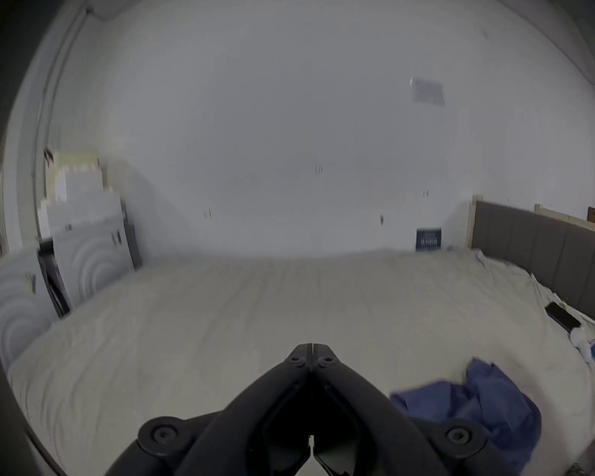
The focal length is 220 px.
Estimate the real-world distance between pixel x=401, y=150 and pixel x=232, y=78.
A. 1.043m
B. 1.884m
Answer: A
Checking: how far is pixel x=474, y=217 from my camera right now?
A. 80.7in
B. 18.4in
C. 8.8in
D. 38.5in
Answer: D
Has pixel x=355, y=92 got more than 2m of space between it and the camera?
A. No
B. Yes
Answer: A
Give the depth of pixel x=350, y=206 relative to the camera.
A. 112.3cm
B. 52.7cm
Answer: A
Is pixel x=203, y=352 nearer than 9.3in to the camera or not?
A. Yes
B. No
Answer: B
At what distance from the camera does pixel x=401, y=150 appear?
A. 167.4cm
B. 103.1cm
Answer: B
